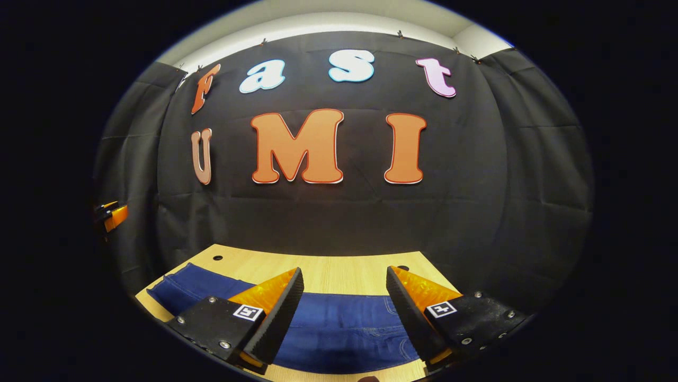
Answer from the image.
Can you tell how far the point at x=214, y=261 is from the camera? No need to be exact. 20 inches
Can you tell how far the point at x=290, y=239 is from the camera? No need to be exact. 24 inches
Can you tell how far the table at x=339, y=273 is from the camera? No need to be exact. 20 inches
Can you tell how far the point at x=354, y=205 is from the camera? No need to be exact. 23 inches
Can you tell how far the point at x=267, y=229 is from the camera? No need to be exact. 24 inches
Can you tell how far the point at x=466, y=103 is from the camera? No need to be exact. 20 inches
